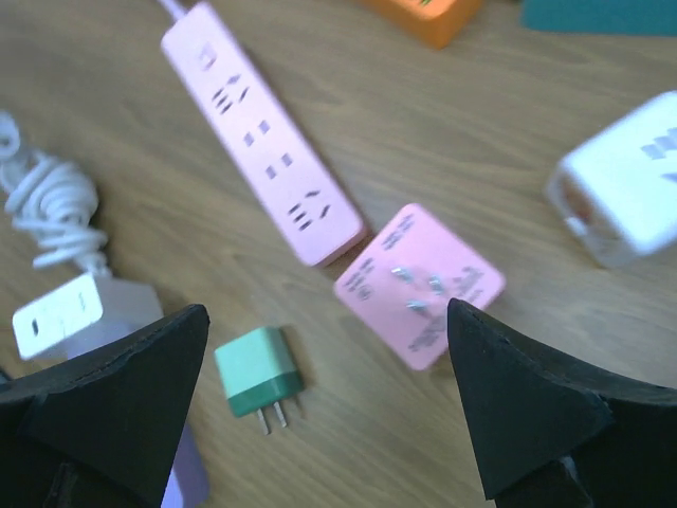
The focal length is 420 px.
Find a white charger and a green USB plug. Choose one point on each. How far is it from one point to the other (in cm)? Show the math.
White charger: pixel (611, 189), depth ≈ 18.2 cm
Green USB plug: pixel (257, 369), depth ≈ 25.2 cm
Gap across the image ≈ 19.6 cm
Depth gap = 25.2 − 18.2 = 7.0 cm
Distance = √(gap across the image² + depth gap²) = √(19.6² + 7.0²) = 20.8 cm
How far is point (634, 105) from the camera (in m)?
0.237
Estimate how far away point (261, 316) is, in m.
0.286
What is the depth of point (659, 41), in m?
0.238
